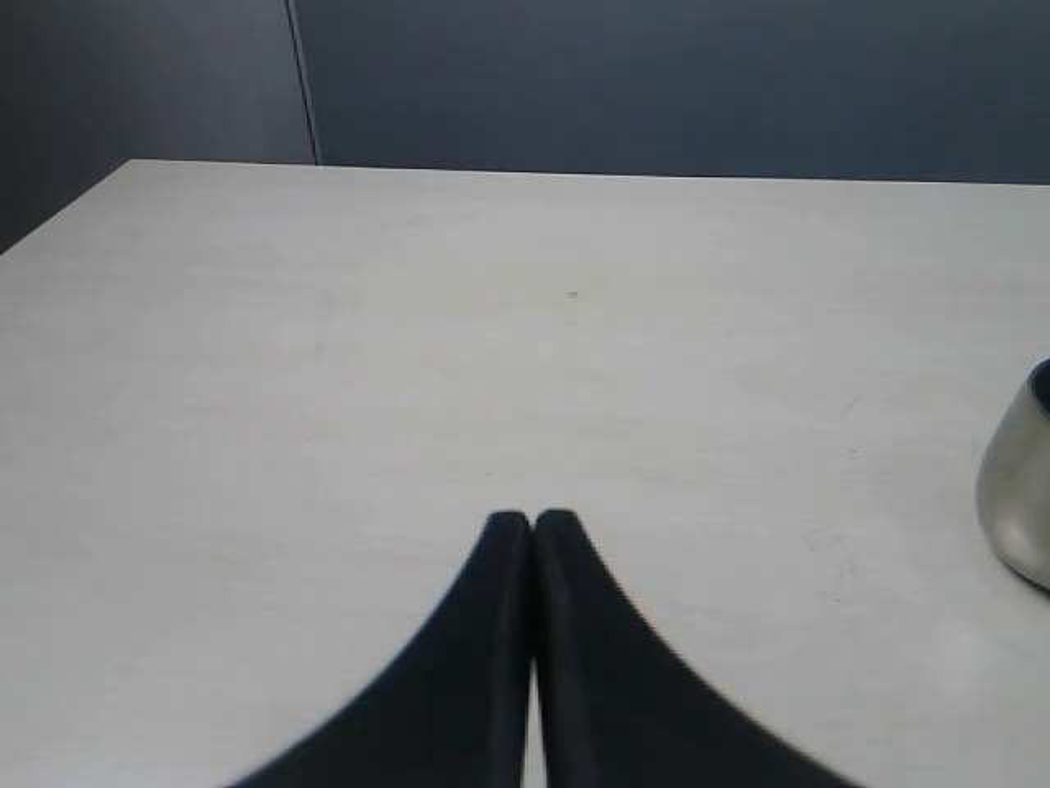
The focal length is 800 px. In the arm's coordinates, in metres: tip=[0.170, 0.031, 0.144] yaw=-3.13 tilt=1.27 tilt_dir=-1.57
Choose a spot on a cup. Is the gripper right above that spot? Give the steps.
Cup: pixel (1021, 493)
Where the gripper would land: below the image
Offset right in the image: about 0.203 m
Offset up in the image: about 0.153 m
Image right, in the arm's axes = (cos(yaw), sin(yaw)) = (cos(-3.13), sin(-3.13)) = (-1.000, -0.012)
Image up, in the arm's axes = (-sin(yaw), cos(yaw)) = (0.012, -1.000)
Move = offset right * image right + offset up * image up = 0.203 * (-1.000, -0.012) + 0.153 * (0.012, -1.000) = (-0.201, -0.155) m
Target = tip + move = (0.170, 0.031) + (-0.201, -0.155) = (-0.031, -0.124) m
Length of the move = sqrt((-0.201)^2 + (-0.155)^2) = 0.254 m
Lined up (within 0.02 m)? 0.254 >= 0.02, so no
